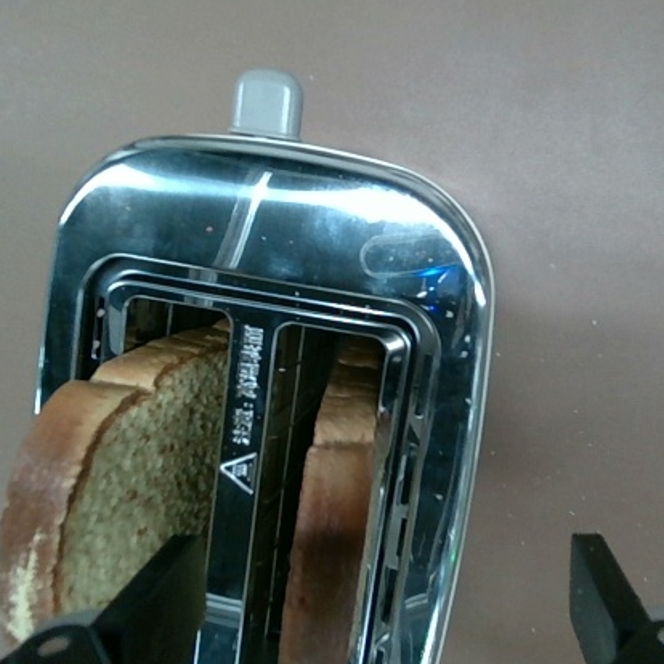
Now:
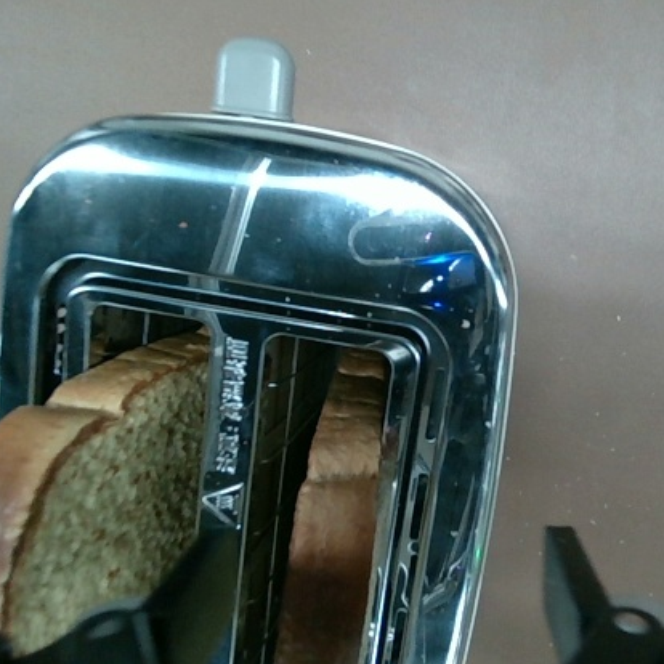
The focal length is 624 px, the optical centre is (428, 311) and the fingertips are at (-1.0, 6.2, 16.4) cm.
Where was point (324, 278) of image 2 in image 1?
[329, 274]
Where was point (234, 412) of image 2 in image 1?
[250, 391]
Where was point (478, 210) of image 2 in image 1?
[461, 220]
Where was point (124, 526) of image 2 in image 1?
[151, 491]
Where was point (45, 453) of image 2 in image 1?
[94, 417]
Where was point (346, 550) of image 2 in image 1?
[347, 499]
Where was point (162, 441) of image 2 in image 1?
[184, 419]
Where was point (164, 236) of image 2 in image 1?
[193, 238]
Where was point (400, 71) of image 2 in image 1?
[394, 95]
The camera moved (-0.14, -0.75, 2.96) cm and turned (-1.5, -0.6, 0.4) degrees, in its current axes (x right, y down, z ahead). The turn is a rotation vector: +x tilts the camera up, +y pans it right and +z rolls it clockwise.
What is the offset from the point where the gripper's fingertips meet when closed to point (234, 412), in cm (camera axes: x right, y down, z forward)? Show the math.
Match in image 1: (250, 391)
Lens distortion: small
Without the rotation = (250, 391) rotated by (1.5, 0.6, -0.4) degrees = (258, 375)
Shift in y = 375 − 412 = -37 px
Pixels from centre = 375 − 311 = 64 px
Depth = (focal length × move down − pixels from centre × move ahead) / shift = (624 × (-0.75) − 64 × 2.96) / (-37) = (-468 − 189.44) / (-37) = -657.44 / (-37) = 17.8 cm
Right of the camera = (x − centre x) × depth / focal length = (234 − 428) × 17.8 / 624 = -5.5 cm
Down from the camera = (y − centre y) × depth / focal length = (412 − 311) × 17.8 / 624 = 2.9 cm
Offset = (right, down, depth) − fingertips = (-5.5, 2.9, 17.8) − (-1.0, 6.2, 16.4) = (-4.5, -3.3, 1.4) cm
Between the fingers? no
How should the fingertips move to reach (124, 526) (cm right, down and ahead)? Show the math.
Match in image 1: (151, 491)
Lens distortion: small
Without the rotation = (151, 491) rotated by (1.5, 0.6, -0.4) degrees = (162, 475)
Shift in y = 475 − 526 = -51 px
Pixels from centre = 475 − 311 = 164 px
Depth = (focal length × move down − pixels from centre × move ahead) / shift = (624 × (-0.75) − 164 × 2.96) / (-51) = (-468 − 485.44) / (-51) = -953.44 / (-51) = 18.7 cm
Right of the camera = (x − centre x) × depth / focal length = (124 − 428) × 18.7 / 624 = -9.1 cm
Down from the camera = (y − centre y) × depth / focal length = (526 − 311) × 18.7 / 624 = 6.4 cm
Offset = (right, down, depth) − fingertips = (-9.1, 6.4, 18.7) − (-1.0, 6.2, 16.4) = (-8.1, 0.2, 2.3) cm
Between the fingers? no
